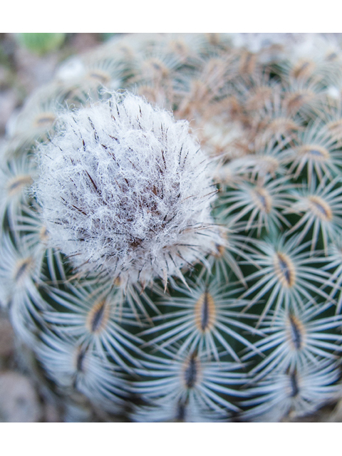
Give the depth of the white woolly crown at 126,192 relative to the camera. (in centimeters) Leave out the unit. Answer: 4.9
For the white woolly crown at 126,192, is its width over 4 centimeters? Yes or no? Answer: no
